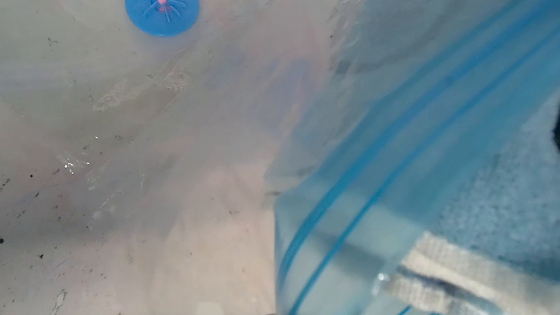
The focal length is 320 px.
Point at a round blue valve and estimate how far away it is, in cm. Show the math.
Location: (163, 0)
Edges: (125, 3), (199, 3)
Span in pixels = 199 − 125 = 74 px
True span ≈ 5.5 cm
Depth = focal length × true span / span in pixels = 320 × 5.5 / 74 = 23.8 cm
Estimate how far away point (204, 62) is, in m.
0.25
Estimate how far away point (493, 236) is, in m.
0.08
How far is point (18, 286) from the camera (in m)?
0.19
